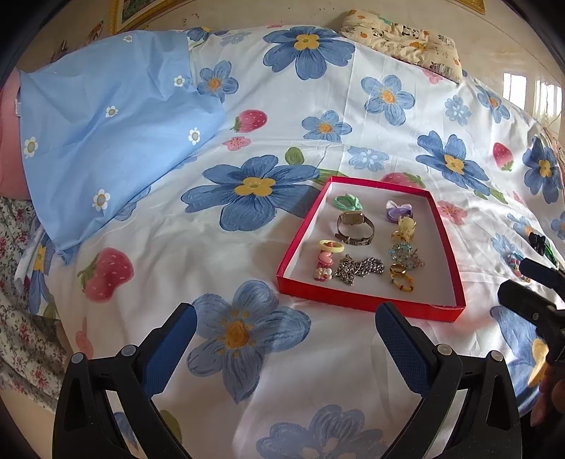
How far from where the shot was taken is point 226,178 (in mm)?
454

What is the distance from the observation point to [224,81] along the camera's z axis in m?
0.573

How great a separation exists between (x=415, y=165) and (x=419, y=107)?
8.93 inches

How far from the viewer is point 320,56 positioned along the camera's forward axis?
18.37 inches

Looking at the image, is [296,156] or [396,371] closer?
[396,371]

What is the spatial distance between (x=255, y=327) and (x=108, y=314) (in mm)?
213

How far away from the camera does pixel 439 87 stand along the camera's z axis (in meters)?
0.437

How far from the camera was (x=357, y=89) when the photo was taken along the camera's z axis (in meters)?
0.503

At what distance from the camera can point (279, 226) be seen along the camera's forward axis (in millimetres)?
331

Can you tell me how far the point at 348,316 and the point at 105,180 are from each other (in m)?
0.512

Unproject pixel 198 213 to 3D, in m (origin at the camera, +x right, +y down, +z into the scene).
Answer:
(-0.154, -0.050, 0.361)

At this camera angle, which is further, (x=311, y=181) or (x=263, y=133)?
(x=263, y=133)

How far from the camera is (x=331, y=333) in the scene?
0.588 ft

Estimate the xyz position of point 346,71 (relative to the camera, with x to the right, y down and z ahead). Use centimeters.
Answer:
(17.9, -50.1, 47.8)

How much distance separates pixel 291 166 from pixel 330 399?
0.463m

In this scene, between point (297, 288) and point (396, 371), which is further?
point (297, 288)

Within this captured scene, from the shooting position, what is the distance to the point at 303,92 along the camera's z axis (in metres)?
0.547

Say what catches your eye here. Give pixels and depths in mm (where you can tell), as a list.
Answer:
- watch (355, 227): 331 mm
- silver chain (358, 268)
- light blue pillow (113, 123)
- shallow red box (371, 302): 199 mm
- green hair tie (348, 202)
